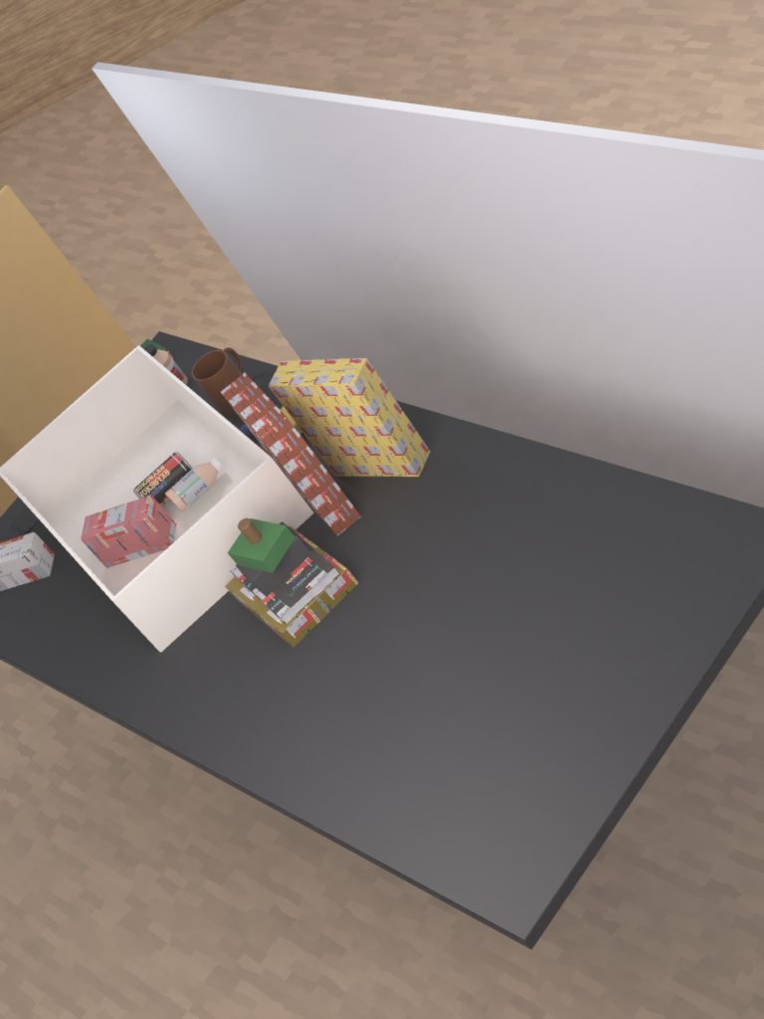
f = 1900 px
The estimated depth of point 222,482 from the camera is 3.88 metres.
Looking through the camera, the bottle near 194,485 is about 3.85 metres away.
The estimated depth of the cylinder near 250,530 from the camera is 3.44 metres.
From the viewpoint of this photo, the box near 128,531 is 3.79 metres away.
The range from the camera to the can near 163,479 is 3.88 metres.
